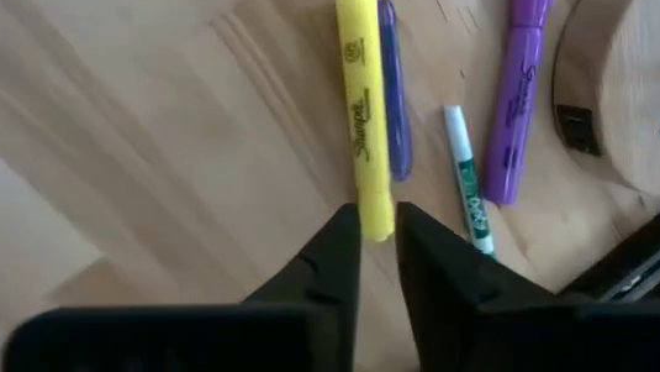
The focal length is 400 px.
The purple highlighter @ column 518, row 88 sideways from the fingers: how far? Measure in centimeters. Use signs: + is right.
+8.0
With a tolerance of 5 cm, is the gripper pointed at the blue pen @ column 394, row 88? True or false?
True.
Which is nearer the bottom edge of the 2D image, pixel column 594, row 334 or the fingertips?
Pixel column 594, row 334.
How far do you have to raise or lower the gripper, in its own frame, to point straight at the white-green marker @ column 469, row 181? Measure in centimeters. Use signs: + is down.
+3.8
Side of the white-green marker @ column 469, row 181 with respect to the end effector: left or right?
right
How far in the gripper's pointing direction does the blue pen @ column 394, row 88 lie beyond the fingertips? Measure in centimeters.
9.9
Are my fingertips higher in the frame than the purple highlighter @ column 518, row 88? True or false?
False.
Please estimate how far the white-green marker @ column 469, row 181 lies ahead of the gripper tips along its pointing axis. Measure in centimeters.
10.5
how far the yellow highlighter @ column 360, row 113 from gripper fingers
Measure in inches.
3.4
